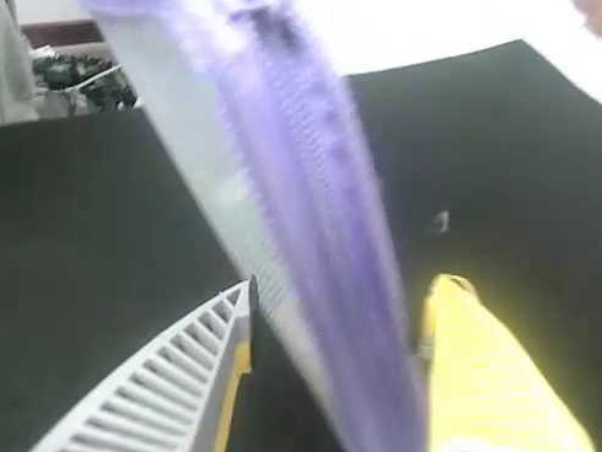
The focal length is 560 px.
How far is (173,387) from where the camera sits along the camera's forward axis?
9.6 centimetres

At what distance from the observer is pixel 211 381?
0.099 metres

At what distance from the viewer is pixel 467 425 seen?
91mm

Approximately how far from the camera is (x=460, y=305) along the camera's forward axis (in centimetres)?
12.9

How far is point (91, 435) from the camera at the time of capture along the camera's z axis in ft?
0.278

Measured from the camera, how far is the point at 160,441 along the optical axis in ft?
0.281

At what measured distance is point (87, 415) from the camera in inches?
3.46

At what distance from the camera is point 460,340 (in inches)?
4.55

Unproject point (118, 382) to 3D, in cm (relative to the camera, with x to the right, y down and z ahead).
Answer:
(-3.0, 2.6, 9.5)

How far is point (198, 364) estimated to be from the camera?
4.09 inches
